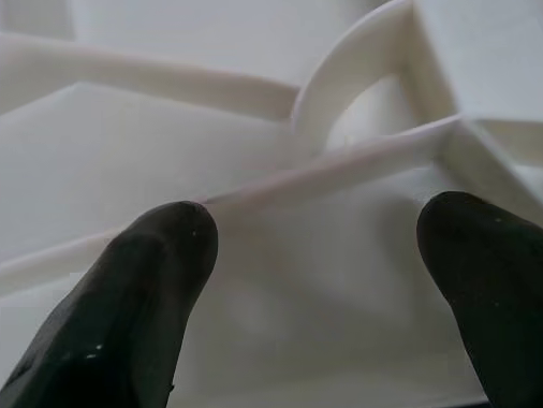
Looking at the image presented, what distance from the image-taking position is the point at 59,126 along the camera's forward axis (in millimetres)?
143

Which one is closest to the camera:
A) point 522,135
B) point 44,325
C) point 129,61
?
point 44,325

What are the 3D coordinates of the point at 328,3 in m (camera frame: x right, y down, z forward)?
(0.016, -0.056, 0.119)

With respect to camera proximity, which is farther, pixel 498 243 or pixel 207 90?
pixel 207 90

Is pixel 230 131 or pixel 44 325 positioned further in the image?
pixel 230 131

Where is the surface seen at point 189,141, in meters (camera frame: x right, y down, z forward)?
(-0.024, -0.018, 0.127)

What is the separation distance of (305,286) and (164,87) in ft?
0.24

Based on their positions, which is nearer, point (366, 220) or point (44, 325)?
point (44, 325)

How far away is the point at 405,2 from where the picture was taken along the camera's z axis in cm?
10.4

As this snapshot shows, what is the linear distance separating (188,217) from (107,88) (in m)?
0.07

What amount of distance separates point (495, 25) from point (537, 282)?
7.1 centimetres

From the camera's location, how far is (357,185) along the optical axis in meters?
0.11

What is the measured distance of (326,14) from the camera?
118 millimetres

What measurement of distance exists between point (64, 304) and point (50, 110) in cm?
10.0

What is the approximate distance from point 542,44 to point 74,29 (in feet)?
0.46

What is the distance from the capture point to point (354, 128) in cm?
11.4

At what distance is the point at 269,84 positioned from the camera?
0.12 metres

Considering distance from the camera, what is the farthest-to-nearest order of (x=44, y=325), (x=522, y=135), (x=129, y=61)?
(x=129, y=61) → (x=522, y=135) → (x=44, y=325)

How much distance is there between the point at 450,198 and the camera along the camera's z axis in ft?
0.29

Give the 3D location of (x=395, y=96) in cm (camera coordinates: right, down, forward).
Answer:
(3.3, -2.9, 11.3)

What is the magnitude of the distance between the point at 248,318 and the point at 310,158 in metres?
0.04

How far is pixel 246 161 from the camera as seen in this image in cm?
11.9

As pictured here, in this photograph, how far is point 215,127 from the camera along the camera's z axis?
0.12m
